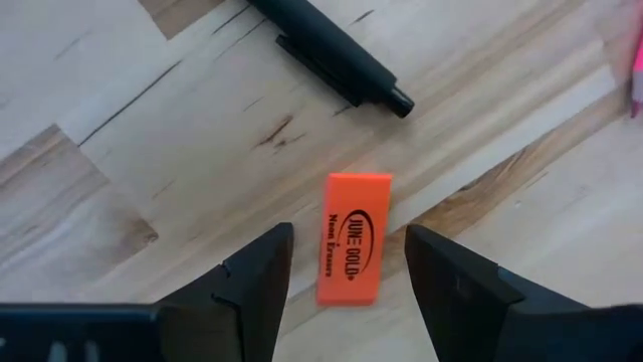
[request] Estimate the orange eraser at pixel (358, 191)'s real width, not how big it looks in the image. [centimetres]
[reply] about 1.9cm
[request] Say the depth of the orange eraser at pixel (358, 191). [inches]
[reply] about 3.8in
